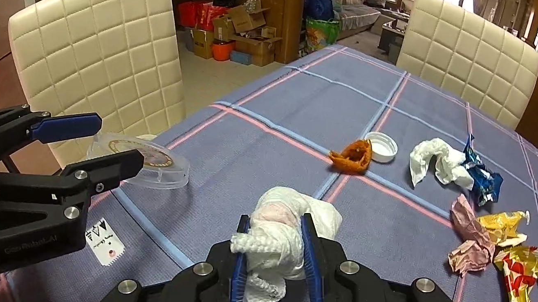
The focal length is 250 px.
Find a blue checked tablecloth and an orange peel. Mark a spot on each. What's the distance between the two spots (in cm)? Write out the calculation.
Blue checked tablecloth: at (358, 109), depth ≈ 32.7 cm
Orange peel: at (351, 155), depth ≈ 24.8 cm
Gap in the image plane ≈ 7.4 cm
Depth gap = 32.7 − 24.8 = 7.9 cm
Total distance = √(gap in the image plane² + depth gap²) = √(7.4² + 7.9²) = 10.8 cm
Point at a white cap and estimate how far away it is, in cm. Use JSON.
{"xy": [382, 146], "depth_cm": 26.3}
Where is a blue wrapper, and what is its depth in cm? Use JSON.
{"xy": [482, 176], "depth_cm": 21.8}
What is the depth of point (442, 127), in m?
0.32
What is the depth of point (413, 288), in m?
0.06
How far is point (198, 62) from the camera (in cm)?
222.4
